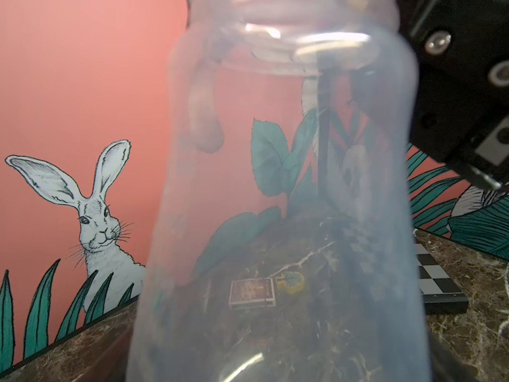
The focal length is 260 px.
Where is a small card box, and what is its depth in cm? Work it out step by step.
Pixel: (251, 294)
Opposite edges: (229, 294), (273, 291)
Size in pixels = √((273 − 229)² + (294 − 291)²) = 44 px
Physical size ≈ 1.5 cm
Distance from the camera = focal length × physical size / size in pixels = 260 × 1.5 / 44 = 8.9 cm
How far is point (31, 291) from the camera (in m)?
0.410
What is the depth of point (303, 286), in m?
0.086
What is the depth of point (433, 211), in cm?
68.8
